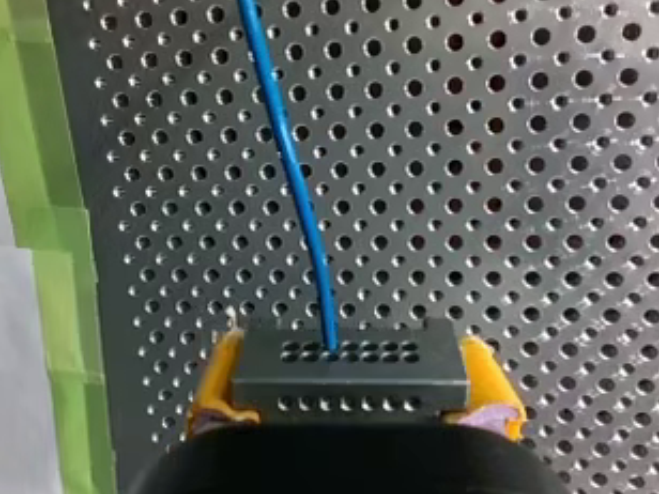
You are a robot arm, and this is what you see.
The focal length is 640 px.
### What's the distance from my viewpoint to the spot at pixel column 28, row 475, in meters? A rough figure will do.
0.45 meters.

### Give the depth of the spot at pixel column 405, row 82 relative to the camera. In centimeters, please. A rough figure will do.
33 centimeters.

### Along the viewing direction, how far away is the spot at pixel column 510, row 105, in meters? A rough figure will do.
0.32 meters.

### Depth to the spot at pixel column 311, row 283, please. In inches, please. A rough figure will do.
15 inches.

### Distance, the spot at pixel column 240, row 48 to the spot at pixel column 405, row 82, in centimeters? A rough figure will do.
9 centimeters.

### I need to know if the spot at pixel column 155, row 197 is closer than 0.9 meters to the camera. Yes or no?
Yes.

